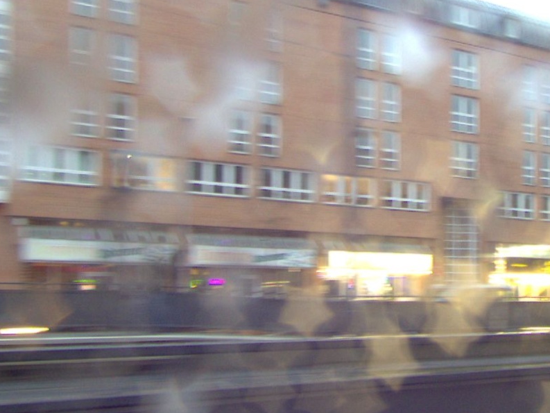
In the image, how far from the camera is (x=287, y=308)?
52.4ft

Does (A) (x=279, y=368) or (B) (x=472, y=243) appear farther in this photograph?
(B) (x=472, y=243)

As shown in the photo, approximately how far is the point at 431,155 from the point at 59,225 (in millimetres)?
21914

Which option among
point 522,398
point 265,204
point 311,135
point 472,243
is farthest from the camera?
point 472,243

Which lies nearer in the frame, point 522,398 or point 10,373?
point 522,398

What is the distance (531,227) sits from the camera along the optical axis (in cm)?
4453

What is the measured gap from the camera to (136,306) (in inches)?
577

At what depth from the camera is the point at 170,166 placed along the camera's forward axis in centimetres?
3554

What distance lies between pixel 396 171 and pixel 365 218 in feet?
11.5

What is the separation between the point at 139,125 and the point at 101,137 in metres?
1.95

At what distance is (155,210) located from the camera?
34.9m

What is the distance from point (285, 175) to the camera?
4163cm

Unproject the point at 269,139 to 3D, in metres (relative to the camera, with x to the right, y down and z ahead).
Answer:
(-0.24, -3.62, 39.70)

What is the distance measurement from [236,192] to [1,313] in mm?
23312

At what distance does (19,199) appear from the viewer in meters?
32.5

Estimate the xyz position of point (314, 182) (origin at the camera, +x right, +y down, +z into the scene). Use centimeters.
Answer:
(227, -122, 3846)

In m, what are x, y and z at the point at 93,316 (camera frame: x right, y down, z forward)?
(-3.69, 2.20, 14.32)

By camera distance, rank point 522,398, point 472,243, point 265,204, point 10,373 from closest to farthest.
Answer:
1. point 522,398
2. point 10,373
3. point 265,204
4. point 472,243

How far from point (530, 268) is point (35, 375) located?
129ft

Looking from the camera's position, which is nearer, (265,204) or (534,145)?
(265,204)

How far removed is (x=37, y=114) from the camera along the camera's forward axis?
3313cm

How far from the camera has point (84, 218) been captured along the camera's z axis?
36.4 m

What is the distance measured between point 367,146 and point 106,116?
15.9 metres
